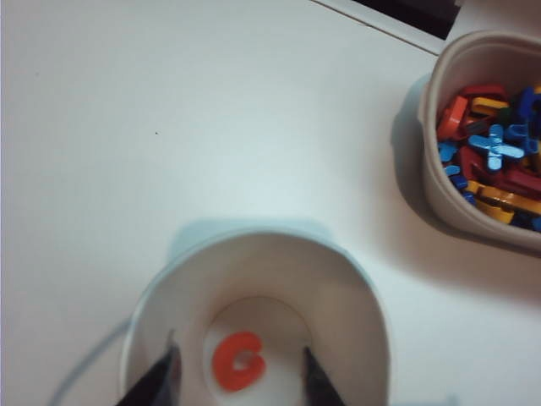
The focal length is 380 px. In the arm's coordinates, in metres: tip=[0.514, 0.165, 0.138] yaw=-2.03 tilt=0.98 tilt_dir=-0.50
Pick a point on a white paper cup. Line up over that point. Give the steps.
White paper cup: pixel (355, 296)
Where the gripper would land: (244, 363)
Error right in the picture ≈ 0.034 m
Error up in the picture ≈ 0.018 m
Picture right, in the arm's axes = (cos(yaw), sin(yaw)) = (cos(-2.03), sin(-2.03)) = (-0.443, -0.896)
Picture up, in the arm's axes = (-sin(yaw), cos(yaw)) = (0.896, -0.443)
Move = error right · picture right + error up · picture up = 0.034 · (-0.443, -0.896) + 0.018 · (0.896, -0.443) = (0.001, -0.038) m
Target = tip + move = (0.514, 0.165) + (0.001, -0.038) = (0.515, 0.127) m
Distance to move = √(0.001² + (-0.038)²) = 0.038 m
Lined up already (within 0.02 m)? 0.038 ≥ 0.02, so no
